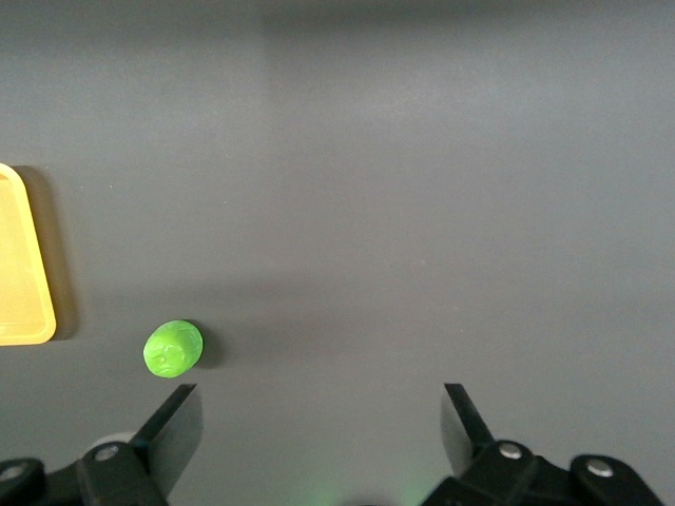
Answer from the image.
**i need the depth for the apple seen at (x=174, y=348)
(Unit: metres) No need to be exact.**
0.56 m

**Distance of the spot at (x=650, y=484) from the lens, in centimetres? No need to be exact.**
66 cm

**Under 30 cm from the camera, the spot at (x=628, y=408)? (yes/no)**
no

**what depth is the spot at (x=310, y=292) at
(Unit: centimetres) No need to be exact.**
60 cm

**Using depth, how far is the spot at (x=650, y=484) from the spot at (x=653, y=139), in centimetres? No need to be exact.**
55 cm

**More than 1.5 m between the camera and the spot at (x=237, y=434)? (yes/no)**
no

